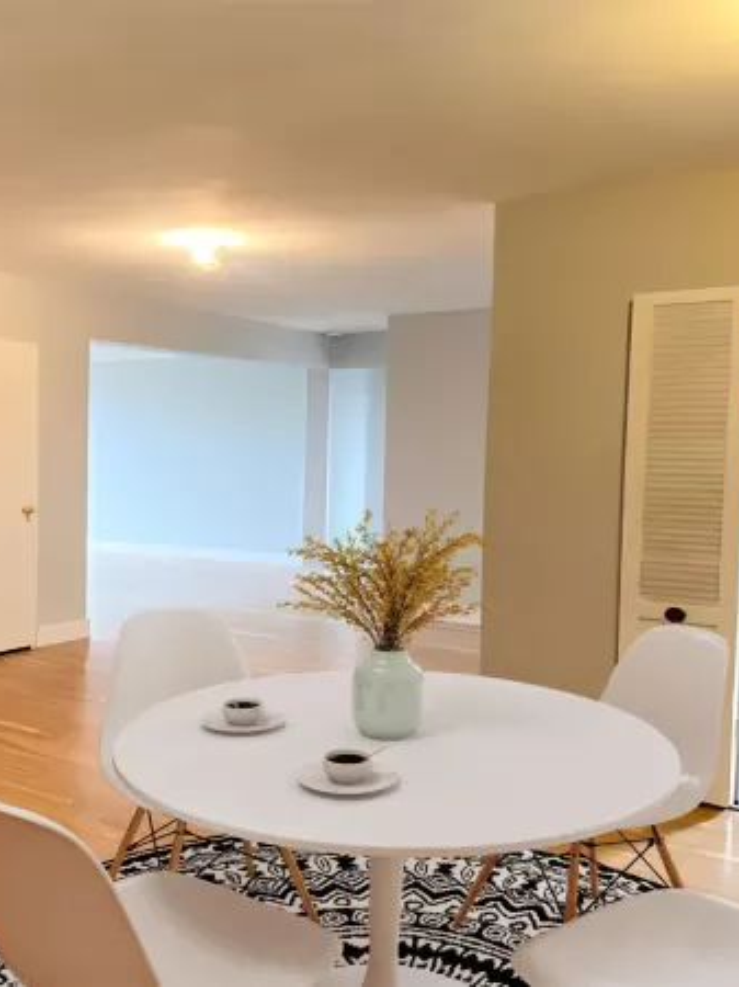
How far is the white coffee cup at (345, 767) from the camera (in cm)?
169.2
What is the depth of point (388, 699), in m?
2.016
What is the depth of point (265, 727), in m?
2.055
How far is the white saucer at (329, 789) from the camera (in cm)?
168.8
